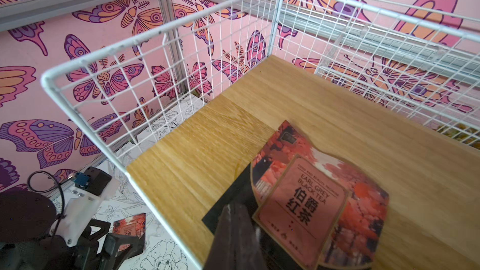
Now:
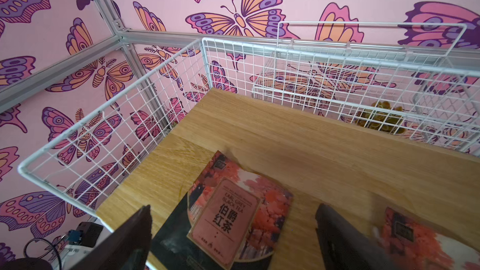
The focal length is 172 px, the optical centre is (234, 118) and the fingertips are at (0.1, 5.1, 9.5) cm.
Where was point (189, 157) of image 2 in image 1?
[246, 130]
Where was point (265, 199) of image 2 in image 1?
[354, 193]
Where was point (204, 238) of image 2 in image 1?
[275, 224]
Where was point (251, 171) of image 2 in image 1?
[330, 154]
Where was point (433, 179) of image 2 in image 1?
out of view
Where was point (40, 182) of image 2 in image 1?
[67, 109]
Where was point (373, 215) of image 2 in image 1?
out of view
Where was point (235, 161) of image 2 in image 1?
[307, 138]
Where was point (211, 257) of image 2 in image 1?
[287, 252]
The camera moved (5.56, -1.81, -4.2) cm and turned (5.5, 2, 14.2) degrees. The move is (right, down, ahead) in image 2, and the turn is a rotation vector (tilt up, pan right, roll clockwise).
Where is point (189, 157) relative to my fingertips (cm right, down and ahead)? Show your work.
Match in image 1: (246, 130)
Lens distortion: small
Without the rotation = (246, 130) rotated by (-5.5, -2, -14.2) degrees = (245, 144)
Parallax in x = 245 - 189 = 56 px
Pixels from centre = 245 - 234 = 11 px
Depth = (focal length × move right - pixels from centre × move ahead) / parallax = (172 × 5.56 - 11 × (-4.2)) / 56 = (956.32 - (-46.2)) / 56 = 1002.52 / 56 = 17.9 cm
Right of the camera ≈ -4.6 cm
Down from the camera ≈ 3.8 cm
From the fingertips = (right, down, depth) - fingertips = (-4.6, 3.8, 17.9) - (0.1, 5.1, 9.5) = (-4.7, -1.3, 8.4) cm
Between the fingers? no
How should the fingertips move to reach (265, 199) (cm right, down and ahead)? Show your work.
Match in image 1: (354, 193)
Lens distortion: small
Without the rotation = (354, 193) rotated by (-5.5, -2, -14.2) degrees = (366, 179)
Parallax in x = 366 - 265 = 101 px
Pixels from centre = 366 - 234 = 132 px
Depth = (focal length × move right - pixels from centre × move ahead) / parallax = (172 × 5.56 - 132 × (-4.2)) / 101 = (956.32 - (-554.4)) / 101 = 1510.72 / 101 = 15.0 cm
Right of the camera ≈ 2.7 cm
Down from the camera ≈ 6.6 cm
From the fingertips = (right, down, depth) - fingertips = (2.7, 6.6, 15.0) - (0.1, 5.1, 9.5) = (2.6, 1.5, 5.5) cm
Between the fingers? no
